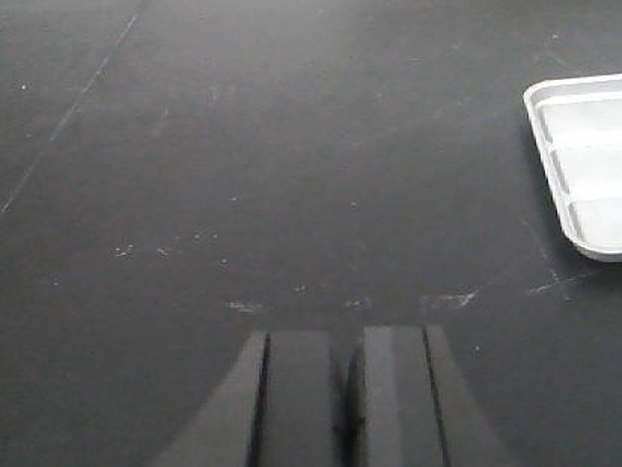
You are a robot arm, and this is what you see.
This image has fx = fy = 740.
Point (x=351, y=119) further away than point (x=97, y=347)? Yep
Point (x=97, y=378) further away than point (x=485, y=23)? Nope
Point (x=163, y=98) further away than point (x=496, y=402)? Yep
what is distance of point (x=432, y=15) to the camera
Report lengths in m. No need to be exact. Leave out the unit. 0.53
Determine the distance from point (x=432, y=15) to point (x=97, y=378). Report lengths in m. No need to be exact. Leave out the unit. 0.35
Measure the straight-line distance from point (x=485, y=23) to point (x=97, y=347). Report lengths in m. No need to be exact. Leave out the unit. 0.34
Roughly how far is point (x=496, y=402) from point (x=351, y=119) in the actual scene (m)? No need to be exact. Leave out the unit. 0.21
